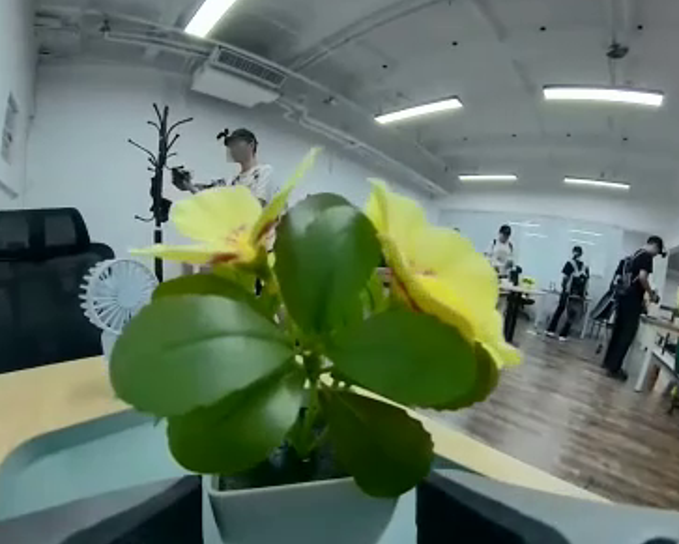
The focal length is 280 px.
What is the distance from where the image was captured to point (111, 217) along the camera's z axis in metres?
2.826

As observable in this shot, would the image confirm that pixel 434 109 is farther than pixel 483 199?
No

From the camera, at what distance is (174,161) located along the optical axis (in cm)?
331.7

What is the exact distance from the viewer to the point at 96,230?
2.706 m

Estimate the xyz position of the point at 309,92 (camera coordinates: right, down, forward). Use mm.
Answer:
(-419, -2868, 4318)

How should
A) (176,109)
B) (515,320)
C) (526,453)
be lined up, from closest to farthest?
1. (526,453)
2. (176,109)
3. (515,320)

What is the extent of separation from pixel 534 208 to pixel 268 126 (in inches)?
241.11

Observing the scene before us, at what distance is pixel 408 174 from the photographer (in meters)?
6.565

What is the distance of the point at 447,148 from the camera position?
6.740m

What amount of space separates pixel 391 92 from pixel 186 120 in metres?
4.020

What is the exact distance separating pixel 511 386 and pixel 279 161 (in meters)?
4.300

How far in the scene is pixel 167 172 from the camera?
3.253 meters

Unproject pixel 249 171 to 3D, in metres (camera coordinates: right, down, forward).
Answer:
(-0.628, -0.746, 2.002)

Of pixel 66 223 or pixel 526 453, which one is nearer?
pixel 66 223

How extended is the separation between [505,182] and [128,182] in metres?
7.757

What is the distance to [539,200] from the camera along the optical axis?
20.722ft

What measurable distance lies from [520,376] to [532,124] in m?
4.902

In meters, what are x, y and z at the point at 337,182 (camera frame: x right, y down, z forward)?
(-0.023, -1.683, 5.378)

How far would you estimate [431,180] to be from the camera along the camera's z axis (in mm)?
6941

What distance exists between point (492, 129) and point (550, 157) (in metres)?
1.813

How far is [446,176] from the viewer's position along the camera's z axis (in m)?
7.395

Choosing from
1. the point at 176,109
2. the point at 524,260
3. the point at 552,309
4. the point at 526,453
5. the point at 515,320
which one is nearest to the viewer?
the point at 526,453

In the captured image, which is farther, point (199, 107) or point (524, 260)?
point (524, 260)
